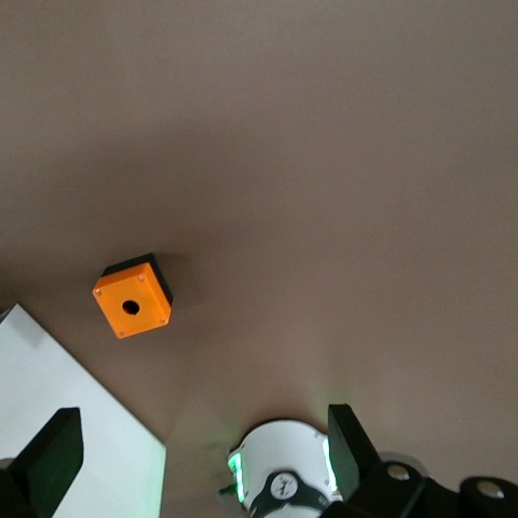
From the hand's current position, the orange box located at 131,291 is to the left.
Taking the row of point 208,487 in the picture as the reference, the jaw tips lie above it.
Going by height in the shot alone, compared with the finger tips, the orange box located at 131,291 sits higher.
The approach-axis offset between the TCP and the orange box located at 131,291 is 35.1 centimetres.
